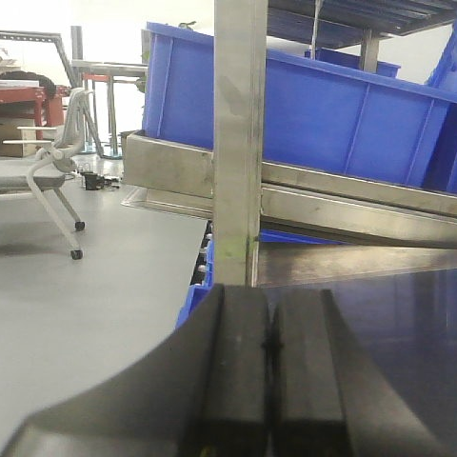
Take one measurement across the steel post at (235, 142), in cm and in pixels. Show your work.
Real span ~ 6.1 cm
Edge pixels: (214, 142), (262, 142)
Span in pixels = 262 - 214 = 48 px
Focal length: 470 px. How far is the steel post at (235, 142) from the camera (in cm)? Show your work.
Distance = focal length * real span / span in pixels = 470 * 6.1 / 48 = 59.7 cm
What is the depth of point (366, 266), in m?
0.589
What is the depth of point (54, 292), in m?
1.961
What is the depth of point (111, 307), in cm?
187.2
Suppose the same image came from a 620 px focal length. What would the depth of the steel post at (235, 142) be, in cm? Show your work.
Distance = focal length * real span / span in pixels = 620 * 6.1 / 48 = 78.8 cm
